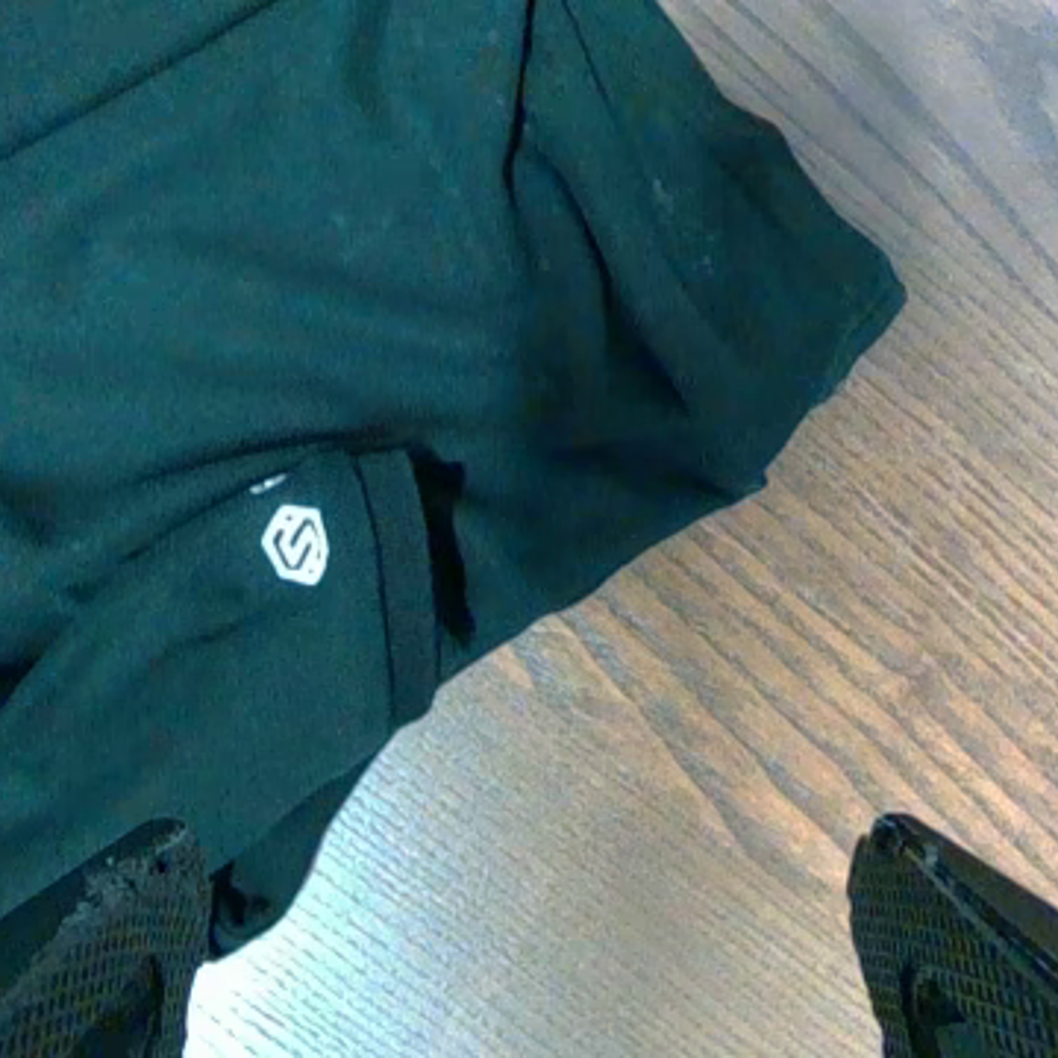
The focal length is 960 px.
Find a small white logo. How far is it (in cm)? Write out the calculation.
Pixel: (295, 542)
Edge pixels: (295, 506), (295, 580)
Span in pixels = 580 - 506 = 74 px
Real span: about 1.8 cm
Distance from the camera = focal length * real span / span in pixels = 960 * 1.8 / 74 = 23.4 cm
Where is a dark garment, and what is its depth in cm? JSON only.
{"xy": [51, 265], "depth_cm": 25.4}
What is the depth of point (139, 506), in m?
0.24
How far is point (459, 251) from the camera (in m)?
0.27
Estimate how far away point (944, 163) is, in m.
0.30
